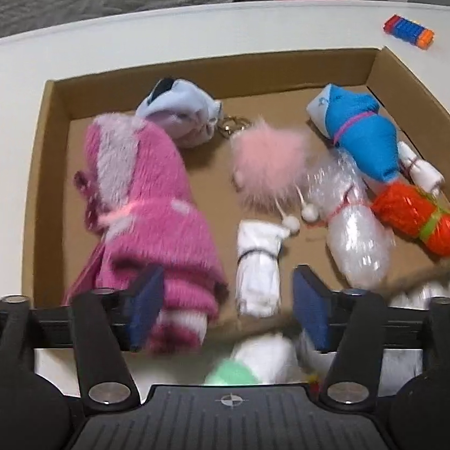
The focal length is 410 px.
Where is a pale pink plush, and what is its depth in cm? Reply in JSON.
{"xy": [269, 158], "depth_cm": 27.7}
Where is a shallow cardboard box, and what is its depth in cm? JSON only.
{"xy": [273, 85], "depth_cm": 37.4}
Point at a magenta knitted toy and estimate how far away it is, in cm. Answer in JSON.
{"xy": [134, 185], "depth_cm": 21.8}
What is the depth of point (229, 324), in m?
0.191
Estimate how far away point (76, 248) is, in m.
0.258
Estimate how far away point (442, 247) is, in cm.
24.8
